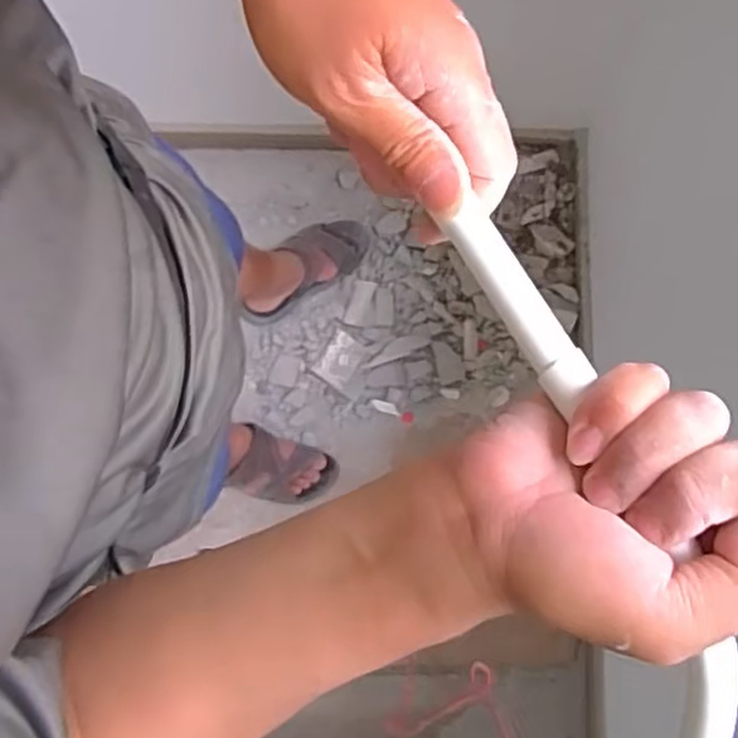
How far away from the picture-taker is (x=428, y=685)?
1.292 metres

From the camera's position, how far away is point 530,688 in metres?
1.259

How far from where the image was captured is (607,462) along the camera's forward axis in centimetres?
24.5

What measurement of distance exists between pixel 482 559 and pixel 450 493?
26mm

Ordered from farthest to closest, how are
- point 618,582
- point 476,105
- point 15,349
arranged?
point 15,349 → point 476,105 → point 618,582

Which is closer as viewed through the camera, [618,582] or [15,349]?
[618,582]

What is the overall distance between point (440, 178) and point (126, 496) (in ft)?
0.865

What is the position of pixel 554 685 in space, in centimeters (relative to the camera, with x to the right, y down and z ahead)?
(31.1, 51.8, 126.4)

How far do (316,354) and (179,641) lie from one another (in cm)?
106.5

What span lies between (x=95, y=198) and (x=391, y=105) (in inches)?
7.01

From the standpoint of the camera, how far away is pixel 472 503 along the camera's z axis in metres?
0.258

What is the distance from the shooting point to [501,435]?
0.858 feet

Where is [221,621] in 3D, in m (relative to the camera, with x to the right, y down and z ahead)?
(-0.056, 0.097, 0.307)

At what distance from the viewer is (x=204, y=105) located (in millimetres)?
1311

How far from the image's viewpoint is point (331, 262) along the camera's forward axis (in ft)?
4.468

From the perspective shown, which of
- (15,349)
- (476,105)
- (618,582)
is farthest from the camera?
(15,349)

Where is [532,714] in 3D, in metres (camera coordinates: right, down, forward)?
(0.266, 0.549, 1.231)

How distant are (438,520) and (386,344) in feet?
3.568

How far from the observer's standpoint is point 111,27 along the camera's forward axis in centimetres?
122.2

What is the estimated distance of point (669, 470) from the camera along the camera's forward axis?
0.776 feet

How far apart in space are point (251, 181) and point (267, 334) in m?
0.285

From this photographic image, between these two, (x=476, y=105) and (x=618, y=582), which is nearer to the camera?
(x=618, y=582)
